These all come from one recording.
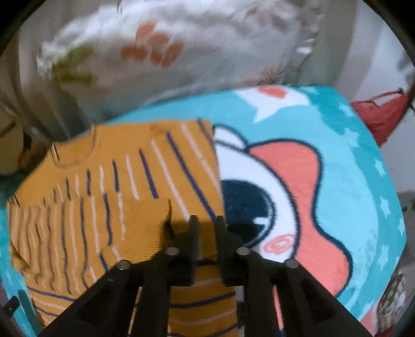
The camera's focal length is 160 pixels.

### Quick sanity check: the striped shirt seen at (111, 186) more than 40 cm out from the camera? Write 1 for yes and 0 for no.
0

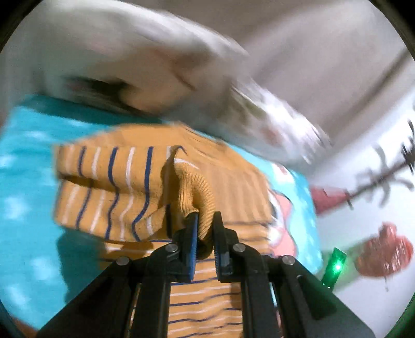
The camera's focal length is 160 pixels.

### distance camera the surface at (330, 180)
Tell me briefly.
Roughly 84.8 cm from the viewpoint.

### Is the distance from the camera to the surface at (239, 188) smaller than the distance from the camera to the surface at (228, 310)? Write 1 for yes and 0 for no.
0

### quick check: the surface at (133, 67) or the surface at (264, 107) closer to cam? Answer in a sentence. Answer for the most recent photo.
The closer one is the surface at (133, 67).

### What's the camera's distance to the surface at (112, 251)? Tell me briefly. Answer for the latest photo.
Roughly 19.7 cm from the viewpoint.

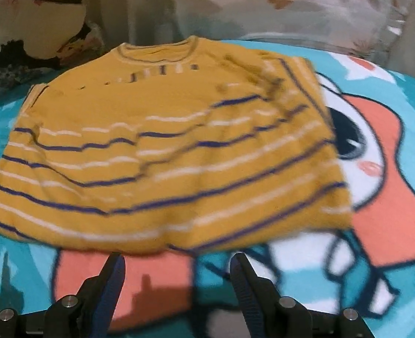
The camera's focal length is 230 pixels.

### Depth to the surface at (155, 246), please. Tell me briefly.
Depth: 16.0 cm.

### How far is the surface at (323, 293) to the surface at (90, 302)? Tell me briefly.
17.9 cm

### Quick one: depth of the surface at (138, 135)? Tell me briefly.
Looks like 20.4 cm.

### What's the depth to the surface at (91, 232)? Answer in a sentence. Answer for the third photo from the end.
That's 13.2 cm.

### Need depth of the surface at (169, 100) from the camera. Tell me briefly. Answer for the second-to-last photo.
Looks like 30.9 cm.

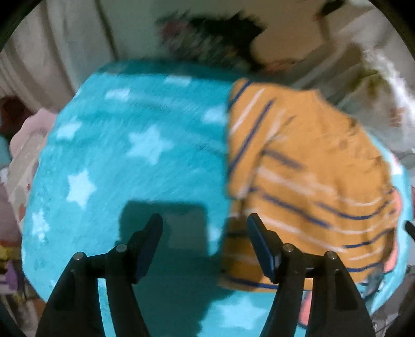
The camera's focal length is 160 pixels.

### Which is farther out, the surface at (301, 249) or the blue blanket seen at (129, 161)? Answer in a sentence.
The blue blanket seen at (129, 161) is further.

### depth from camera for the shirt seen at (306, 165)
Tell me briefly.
Approximately 15.9 cm.

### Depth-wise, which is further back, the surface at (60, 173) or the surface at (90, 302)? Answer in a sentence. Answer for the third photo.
That would be the surface at (60, 173).

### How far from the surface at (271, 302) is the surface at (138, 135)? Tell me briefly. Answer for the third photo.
Roughly 17.7 cm in a straight line.

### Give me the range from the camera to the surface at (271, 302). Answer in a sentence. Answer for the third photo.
I'd say 7.4 cm.

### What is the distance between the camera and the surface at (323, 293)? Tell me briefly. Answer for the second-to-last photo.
15.5 cm.

